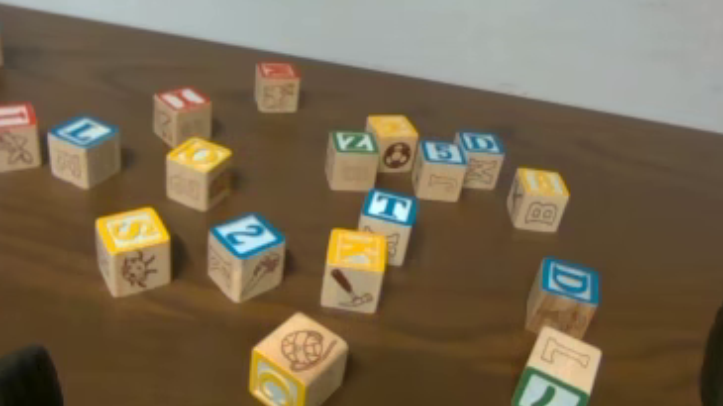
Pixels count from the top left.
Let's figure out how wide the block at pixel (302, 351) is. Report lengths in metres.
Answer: 0.037
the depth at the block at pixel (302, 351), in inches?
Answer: 10.8
